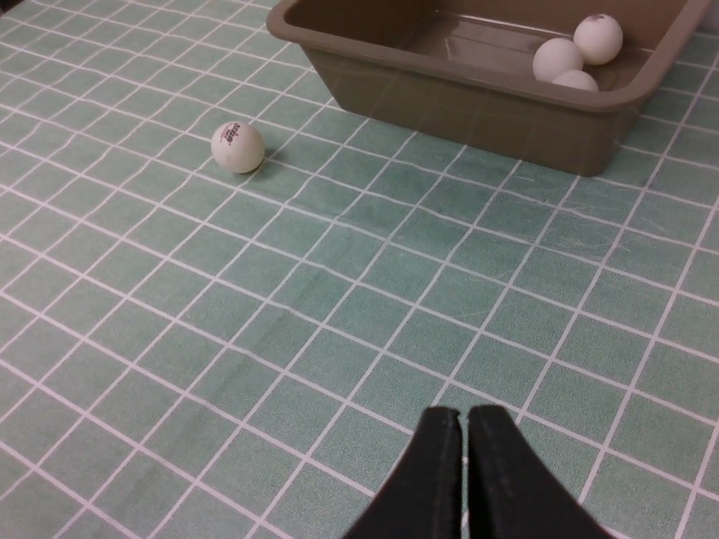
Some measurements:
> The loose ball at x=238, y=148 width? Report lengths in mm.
43 millimetres
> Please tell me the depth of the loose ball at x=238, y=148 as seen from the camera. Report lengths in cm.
55 centimetres
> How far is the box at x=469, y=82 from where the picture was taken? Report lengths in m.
0.46 metres
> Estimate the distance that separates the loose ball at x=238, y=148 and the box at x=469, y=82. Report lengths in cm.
20 centimetres
